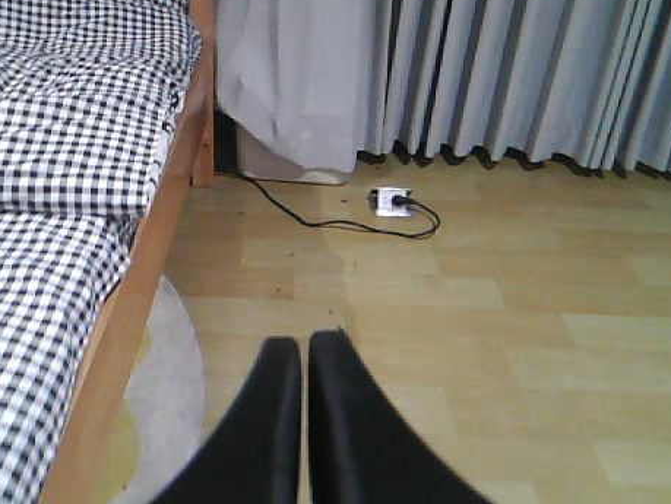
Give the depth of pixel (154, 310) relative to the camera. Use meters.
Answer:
About 1.567 meters
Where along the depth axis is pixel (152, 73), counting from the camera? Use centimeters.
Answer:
About 124.7 centimeters
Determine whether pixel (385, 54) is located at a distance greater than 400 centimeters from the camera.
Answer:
No
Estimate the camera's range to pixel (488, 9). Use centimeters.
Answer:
About 203.7 centimeters
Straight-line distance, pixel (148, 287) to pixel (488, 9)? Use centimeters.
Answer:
About 133.8 centimeters
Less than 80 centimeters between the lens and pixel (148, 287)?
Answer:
No
